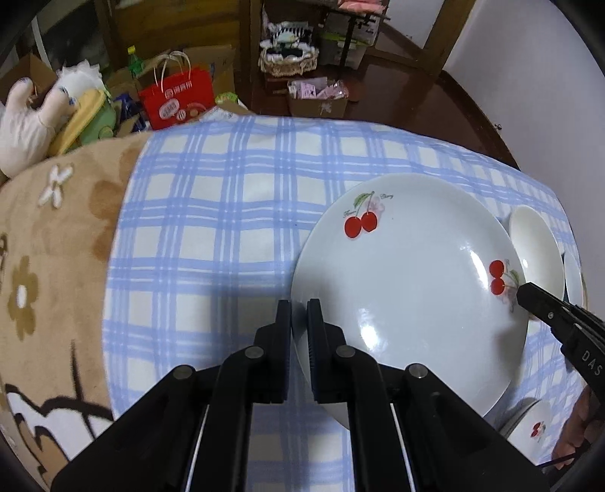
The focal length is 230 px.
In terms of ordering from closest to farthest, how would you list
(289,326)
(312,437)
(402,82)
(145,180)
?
(289,326) < (312,437) < (145,180) < (402,82)

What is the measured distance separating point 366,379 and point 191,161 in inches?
9.30

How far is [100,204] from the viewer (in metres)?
0.186

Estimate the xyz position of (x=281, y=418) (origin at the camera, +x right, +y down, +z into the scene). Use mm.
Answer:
(-14, 133, 144)

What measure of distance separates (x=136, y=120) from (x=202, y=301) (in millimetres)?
606

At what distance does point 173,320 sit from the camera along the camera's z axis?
157 millimetres

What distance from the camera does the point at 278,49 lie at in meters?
0.726

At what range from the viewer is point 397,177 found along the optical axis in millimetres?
159

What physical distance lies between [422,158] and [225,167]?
22.5 cm

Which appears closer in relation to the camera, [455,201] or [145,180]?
[455,201]

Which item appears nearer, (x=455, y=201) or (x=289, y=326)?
(x=289, y=326)

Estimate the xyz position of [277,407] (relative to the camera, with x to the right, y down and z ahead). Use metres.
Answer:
(-0.017, 0.123, 0.147)

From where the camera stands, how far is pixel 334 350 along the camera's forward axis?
0.263ft

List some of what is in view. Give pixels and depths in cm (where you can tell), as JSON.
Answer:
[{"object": "small cherry-print bowl", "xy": [531, 427]}, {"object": "white cherry-print plate", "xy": [408, 280], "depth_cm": 15.5}, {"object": "beige flowered blanket", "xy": [56, 242]}, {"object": "blue checked cloth", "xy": [226, 211], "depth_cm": 19.7}]

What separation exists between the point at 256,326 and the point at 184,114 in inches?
29.57

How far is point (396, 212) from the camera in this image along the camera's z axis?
0.164 meters

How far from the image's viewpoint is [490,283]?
0.146m

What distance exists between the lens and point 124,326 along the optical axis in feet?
0.487
